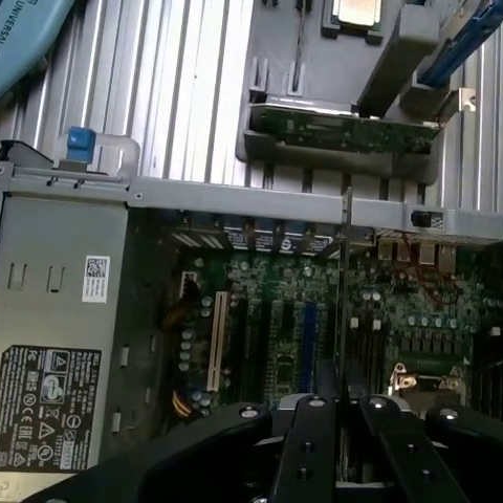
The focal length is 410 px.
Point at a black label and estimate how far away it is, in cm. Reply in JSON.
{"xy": [42, 410], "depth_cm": 21.5}
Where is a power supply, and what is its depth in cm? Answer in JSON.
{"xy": [33, 226], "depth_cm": 22.5}
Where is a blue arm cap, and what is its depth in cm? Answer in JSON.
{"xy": [1, 43], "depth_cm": 36.5}
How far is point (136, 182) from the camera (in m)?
0.230
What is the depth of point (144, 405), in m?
0.301
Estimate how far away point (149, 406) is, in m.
0.314
